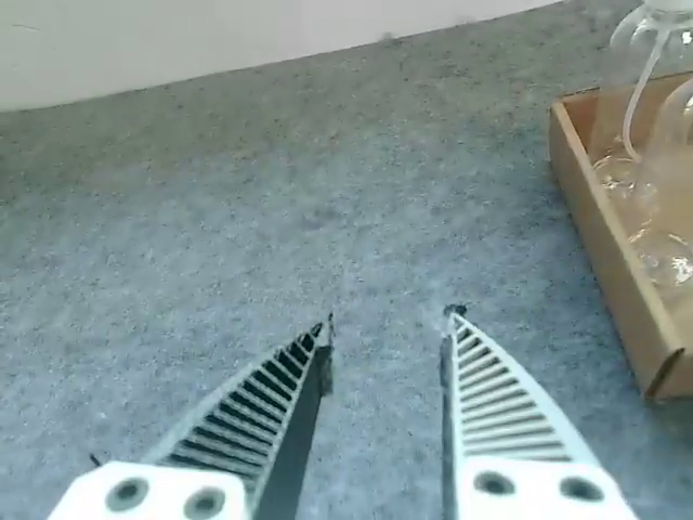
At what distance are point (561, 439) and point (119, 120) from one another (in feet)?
1.443

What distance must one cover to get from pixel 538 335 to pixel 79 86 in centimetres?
45.3

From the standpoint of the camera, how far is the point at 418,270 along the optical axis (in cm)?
25.9

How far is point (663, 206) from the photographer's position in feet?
0.810

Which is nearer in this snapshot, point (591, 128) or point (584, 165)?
point (584, 165)

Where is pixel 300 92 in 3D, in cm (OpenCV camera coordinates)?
(-3.6, -13.1, 38.9)

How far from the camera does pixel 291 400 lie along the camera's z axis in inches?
3.93

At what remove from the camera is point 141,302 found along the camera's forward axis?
0.290m

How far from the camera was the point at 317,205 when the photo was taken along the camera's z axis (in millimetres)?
307

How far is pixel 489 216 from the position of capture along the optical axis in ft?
0.889

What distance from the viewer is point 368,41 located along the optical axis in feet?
1.351

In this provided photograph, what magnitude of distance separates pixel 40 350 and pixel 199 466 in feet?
0.833

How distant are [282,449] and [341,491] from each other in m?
0.127

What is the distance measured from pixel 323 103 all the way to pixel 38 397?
0.266 m

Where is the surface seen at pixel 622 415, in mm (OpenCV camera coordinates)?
(110, 62, 195)

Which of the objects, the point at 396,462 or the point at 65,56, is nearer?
the point at 396,462

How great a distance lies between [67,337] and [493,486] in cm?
27.9

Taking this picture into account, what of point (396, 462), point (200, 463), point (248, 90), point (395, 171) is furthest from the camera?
point (248, 90)

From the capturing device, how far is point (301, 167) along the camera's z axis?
33.3 centimetres

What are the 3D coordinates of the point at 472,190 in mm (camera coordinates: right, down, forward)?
(74, -39, 286)

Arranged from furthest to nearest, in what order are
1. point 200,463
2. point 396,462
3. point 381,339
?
point 381,339, point 396,462, point 200,463

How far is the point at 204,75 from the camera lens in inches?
17.38

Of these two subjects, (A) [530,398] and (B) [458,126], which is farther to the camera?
(B) [458,126]
